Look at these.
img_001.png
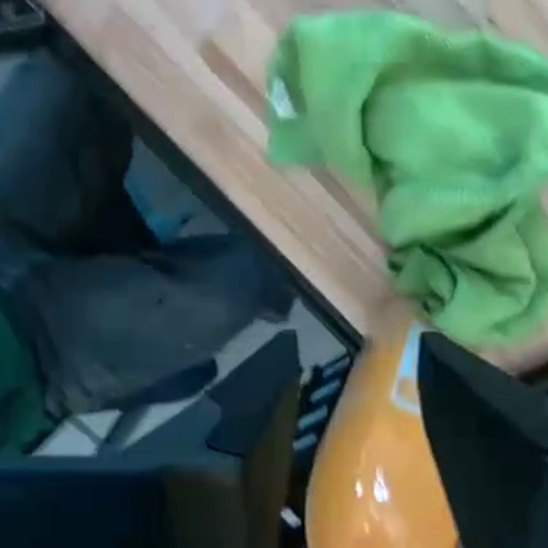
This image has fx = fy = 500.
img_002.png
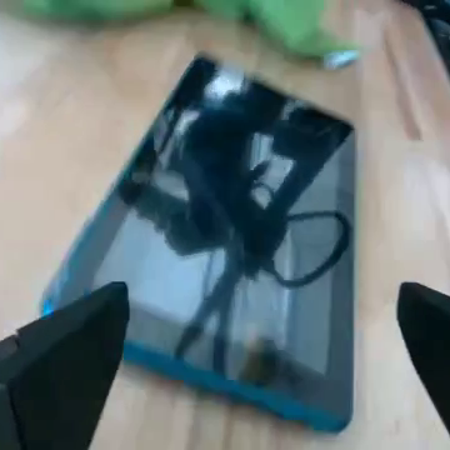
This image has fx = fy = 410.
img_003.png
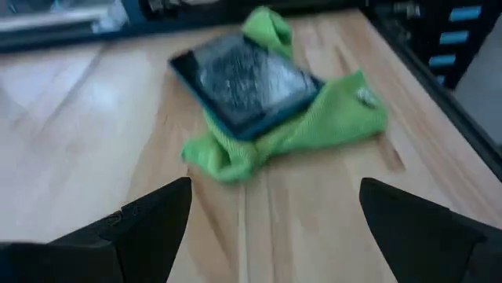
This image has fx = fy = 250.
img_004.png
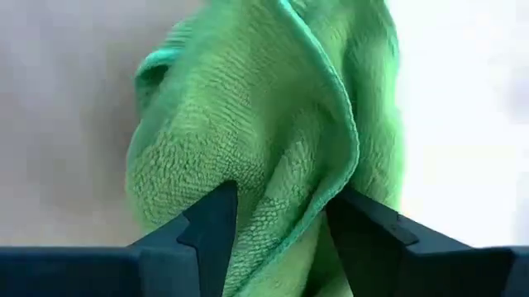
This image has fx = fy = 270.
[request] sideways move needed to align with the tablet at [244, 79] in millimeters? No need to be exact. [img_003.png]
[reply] 20 mm left, roughly.
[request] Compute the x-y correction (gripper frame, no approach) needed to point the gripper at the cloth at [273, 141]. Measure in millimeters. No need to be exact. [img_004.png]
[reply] Correction is 7 mm left and 23 mm up.
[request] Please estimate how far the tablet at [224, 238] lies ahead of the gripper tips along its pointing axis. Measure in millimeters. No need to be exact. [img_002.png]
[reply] 66 mm forward.
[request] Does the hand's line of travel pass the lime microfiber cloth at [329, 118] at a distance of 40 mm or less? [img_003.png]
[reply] No.
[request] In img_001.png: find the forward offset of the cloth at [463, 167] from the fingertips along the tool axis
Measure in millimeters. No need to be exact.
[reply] I'd say 175 mm.
